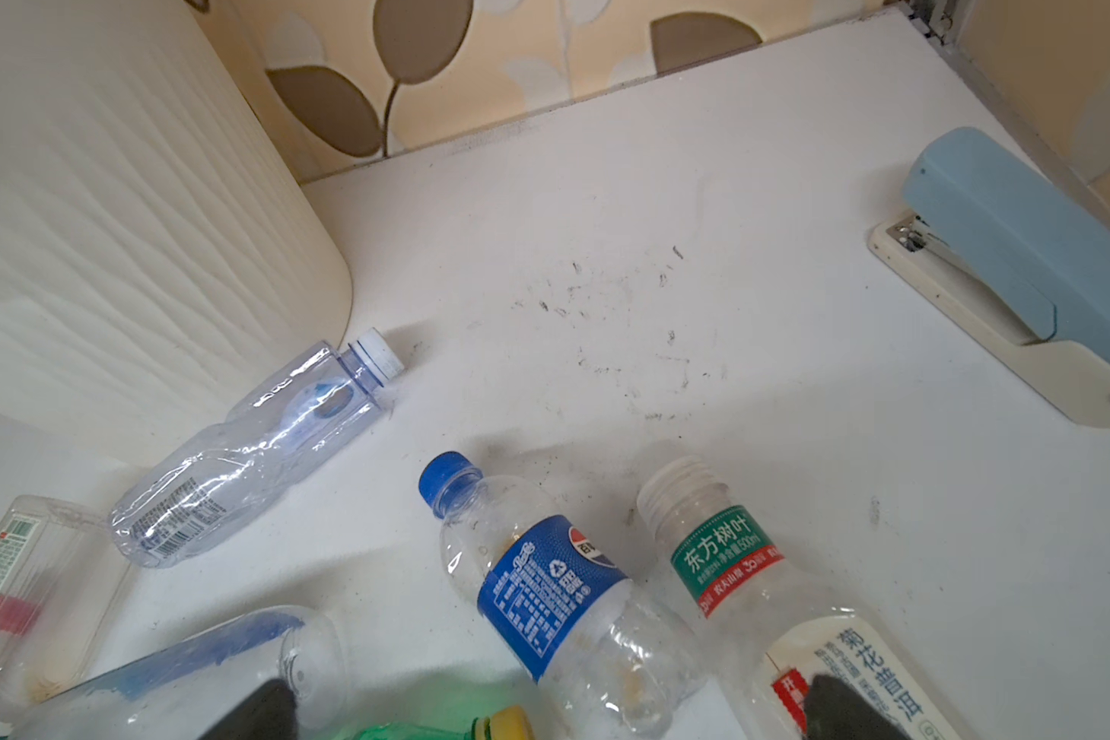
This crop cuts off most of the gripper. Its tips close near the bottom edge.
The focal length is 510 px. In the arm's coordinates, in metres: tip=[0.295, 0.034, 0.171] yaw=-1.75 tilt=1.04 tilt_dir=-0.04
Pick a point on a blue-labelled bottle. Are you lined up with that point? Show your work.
Blue-labelled bottle: at (554, 590)
Going straight down, the gripper lands at: (617, 737)
Gap right in the image ≈ -0.021 m
Gap up in the image ≈ 0.049 m
Image right, in the arm's axes = (cos(yaw), sin(yaw)) = (cos(-1.75), sin(-1.75)) = (-0.178, -0.984)
Image up, in the arm's axes = (-sin(yaw), cos(yaw)) = (0.984, -0.178)
Move = gap right × image right + gap up × image up = -0.021 × (-0.178, -0.984) + 0.049 × (0.984, -0.178) = (0.052, 0.012) m
New position = tip + move = (0.295, 0.034) + (0.052, 0.012) = (0.347, 0.046) m
Distance to move = √(0.052² + 0.012²) = 0.053 m
Lined up (within 0.02 m)? 0.053 ≥ 0.02, so no
